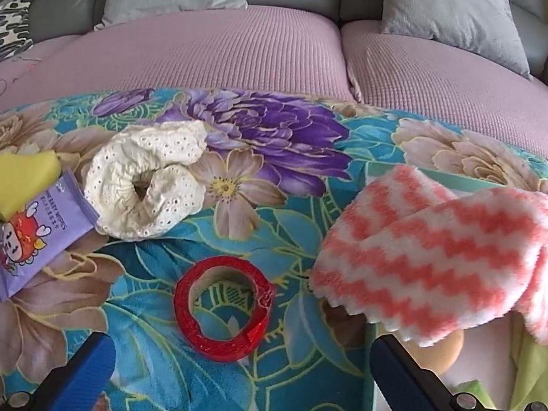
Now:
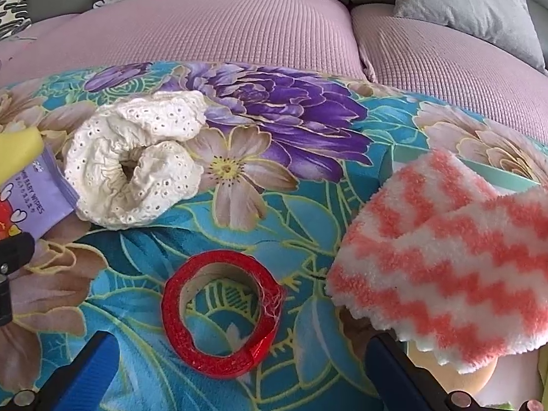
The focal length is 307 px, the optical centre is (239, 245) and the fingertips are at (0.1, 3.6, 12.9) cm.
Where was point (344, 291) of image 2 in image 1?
[323, 285]
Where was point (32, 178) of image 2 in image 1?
[55, 197]
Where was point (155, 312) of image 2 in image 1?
[168, 309]
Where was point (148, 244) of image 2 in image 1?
[160, 253]
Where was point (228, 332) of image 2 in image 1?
[229, 324]
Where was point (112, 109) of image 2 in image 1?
[127, 137]
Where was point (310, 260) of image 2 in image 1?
[296, 263]
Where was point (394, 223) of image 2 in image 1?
[364, 228]
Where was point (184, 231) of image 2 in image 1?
[190, 241]
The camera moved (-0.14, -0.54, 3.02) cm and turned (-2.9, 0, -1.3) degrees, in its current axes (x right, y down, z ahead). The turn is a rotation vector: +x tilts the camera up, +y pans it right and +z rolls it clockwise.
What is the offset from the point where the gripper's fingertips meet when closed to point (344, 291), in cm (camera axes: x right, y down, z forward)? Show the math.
Same point in image 1: (323, 285)
Lens distortion: too large to triangulate
Estimated depth ≈ 11.7 cm
Right of the camera ≈ 4.2 cm
Down from the camera ≈ 1.9 cm
Offset = (right, down, depth) − fingertips = (4.2, 1.9, 11.7) − (0.1, 3.6, 12.9) = (4.1, -1.7, -1.2) cm
Would closing now pinch that exact spot? no
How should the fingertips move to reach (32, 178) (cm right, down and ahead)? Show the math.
Same point in image 1: (55, 197)
Lens distortion: too large to triangulate
Estimated depth ≈ 15.9 cm
Right of the camera ≈ -13.2 cm
Down from the camera ≈ -4.3 cm
Offset = (right, down, depth) − fingertips = (-13.2, -4.3, 15.9) − (0.1, 3.6, 12.9) = (-13.3, -7.9, 3.0) cm
Would closing now pinch that exact spot? no
